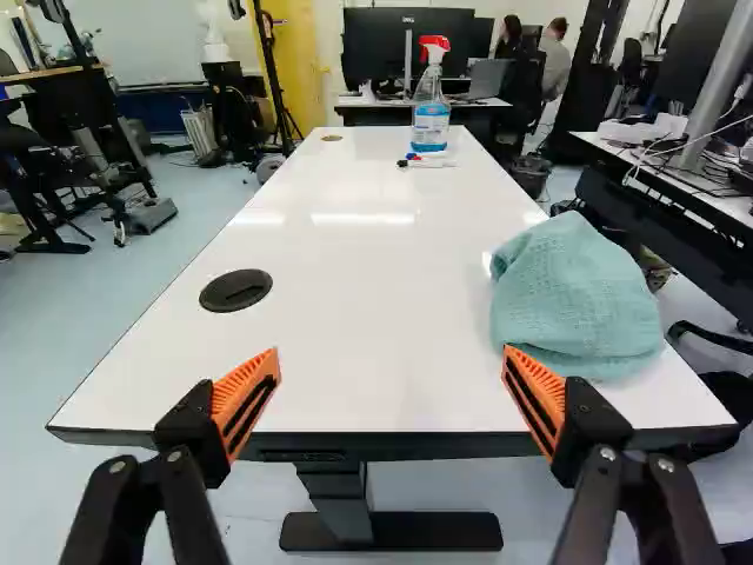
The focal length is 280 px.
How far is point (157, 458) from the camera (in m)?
0.102
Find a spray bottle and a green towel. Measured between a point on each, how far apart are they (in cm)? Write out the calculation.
Spray bottle: pixel (431, 104), depth ≈ 77.7 cm
Green towel: pixel (574, 296), depth ≈ 26.9 cm
Gap across the image ≈ 53.3 cm
Depth gap = 77.7 − 26.9 = 50.8 cm
Total distance = √(gap across the image² + depth gap²) = √(53.3² + 50.8²) = 73.6 cm
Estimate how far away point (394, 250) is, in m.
0.439
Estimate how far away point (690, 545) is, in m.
0.075
